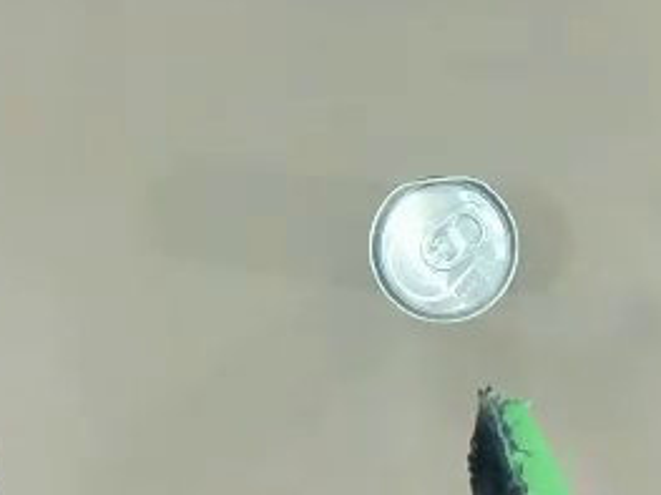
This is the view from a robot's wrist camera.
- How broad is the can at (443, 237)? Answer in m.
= 0.052
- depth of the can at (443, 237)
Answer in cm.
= 31.2
